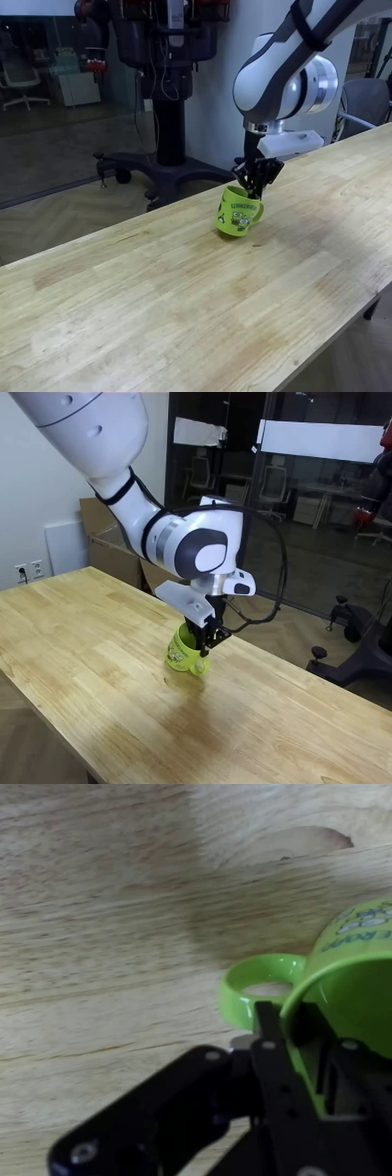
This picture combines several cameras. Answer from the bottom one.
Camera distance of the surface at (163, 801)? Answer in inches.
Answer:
8.2 in
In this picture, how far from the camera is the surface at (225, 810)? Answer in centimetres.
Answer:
21.0 cm
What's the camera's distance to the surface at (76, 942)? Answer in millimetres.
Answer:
236 mm
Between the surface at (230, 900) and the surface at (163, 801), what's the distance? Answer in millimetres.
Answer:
62 mm
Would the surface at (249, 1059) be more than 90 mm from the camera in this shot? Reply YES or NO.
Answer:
YES
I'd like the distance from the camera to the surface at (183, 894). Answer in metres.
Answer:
0.225 m
